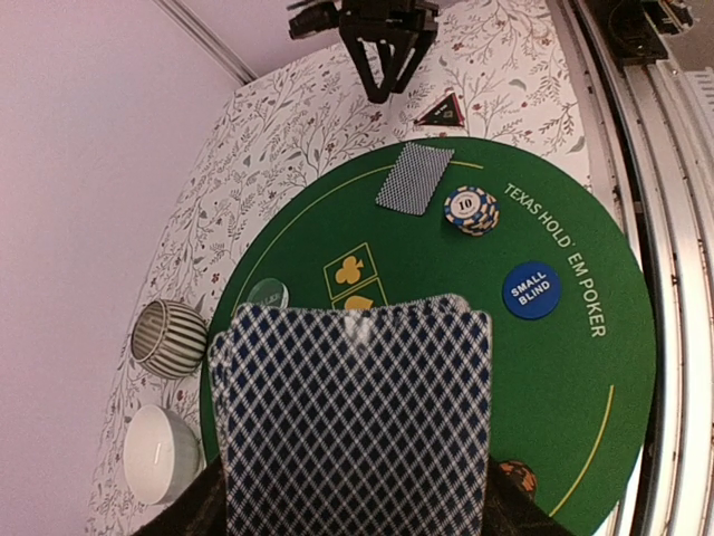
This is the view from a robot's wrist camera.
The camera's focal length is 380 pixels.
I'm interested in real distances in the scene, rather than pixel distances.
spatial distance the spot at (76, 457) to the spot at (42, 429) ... 80 mm
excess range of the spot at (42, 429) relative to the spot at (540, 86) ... 80 mm
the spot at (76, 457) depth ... 480 mm
